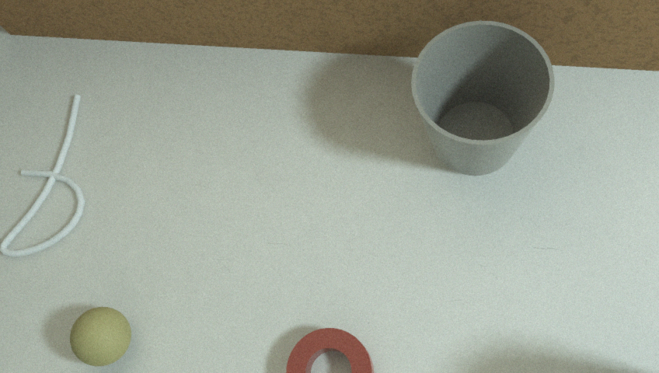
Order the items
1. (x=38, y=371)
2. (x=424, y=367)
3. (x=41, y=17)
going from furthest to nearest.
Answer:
(x=41, y=17) > (x=38, y=371) > (x=424, y=367)

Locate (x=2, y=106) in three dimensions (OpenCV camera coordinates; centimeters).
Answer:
(-29.5, -7.3, 60.0)

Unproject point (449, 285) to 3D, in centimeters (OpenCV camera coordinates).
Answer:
(8.7, 7.2, 48.5)

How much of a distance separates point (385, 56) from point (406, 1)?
8.0 centimetres

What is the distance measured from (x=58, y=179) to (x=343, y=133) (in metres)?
0.242

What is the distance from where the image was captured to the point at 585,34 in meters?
0.487

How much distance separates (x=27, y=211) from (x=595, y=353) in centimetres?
45.3

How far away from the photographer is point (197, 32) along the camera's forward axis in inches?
22.41

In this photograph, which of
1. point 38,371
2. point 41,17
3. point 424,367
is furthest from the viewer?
point 41,17

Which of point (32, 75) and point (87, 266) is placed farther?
point (32, 75)

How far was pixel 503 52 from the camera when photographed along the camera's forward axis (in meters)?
0.468

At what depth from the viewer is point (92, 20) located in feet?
1.897

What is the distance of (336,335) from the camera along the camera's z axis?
46.6cm

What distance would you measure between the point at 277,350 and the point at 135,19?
30.1 cm

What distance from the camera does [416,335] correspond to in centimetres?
47.6

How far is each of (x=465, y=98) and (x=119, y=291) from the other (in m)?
0.312

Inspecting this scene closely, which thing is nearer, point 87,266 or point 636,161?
point 636,161

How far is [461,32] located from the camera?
0.456m

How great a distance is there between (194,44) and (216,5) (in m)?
0.074

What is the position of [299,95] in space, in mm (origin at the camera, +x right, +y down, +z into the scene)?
(-25, -77, 558)

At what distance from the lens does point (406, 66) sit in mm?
552

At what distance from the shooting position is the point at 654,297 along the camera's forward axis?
1.512 ft
